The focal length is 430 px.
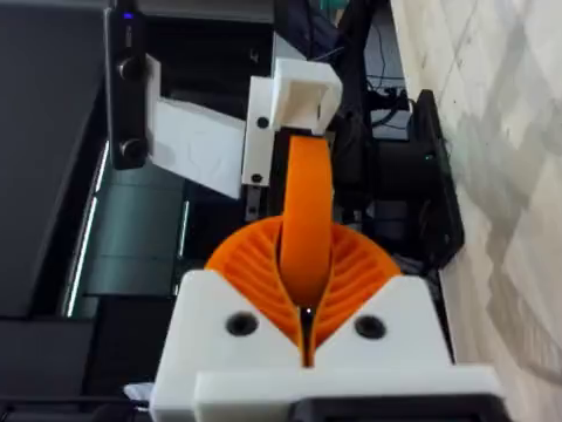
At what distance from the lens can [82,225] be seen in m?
2.805

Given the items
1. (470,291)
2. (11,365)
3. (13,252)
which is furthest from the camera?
(13,252)

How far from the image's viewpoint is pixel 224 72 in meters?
3.249

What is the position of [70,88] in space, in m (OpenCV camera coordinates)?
(-1.409, -0.823, 2.900)

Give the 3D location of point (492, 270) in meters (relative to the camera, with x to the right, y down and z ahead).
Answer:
(0.166, 0.046, 0.332)

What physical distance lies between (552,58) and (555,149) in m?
0.060

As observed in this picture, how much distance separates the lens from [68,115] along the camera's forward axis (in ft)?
9.242

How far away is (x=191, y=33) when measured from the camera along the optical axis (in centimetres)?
337.7

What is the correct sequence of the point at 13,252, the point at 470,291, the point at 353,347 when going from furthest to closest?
the point at 13,252 > the point at 470,291 > the point at 353,347

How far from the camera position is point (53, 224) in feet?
8.187

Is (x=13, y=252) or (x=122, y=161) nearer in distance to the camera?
(x=122, y=161)

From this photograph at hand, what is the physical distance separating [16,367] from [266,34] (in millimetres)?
2750

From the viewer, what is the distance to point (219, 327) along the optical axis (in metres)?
0.105

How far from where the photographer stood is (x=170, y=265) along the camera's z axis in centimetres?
308.9

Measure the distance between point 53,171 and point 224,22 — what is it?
175.5 cm

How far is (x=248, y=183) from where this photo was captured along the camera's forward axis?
12.05 inches

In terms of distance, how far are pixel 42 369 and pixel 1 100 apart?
1.784 metres

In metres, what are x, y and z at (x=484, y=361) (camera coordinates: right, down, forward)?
(0.164, 0.122, 0.342)

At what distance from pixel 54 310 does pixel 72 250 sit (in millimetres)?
376

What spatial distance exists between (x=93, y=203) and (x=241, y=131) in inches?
119.58

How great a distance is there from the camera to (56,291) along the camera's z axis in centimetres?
250.9

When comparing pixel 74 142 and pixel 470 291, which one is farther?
pixel 74 142

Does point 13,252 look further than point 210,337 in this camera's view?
Yes
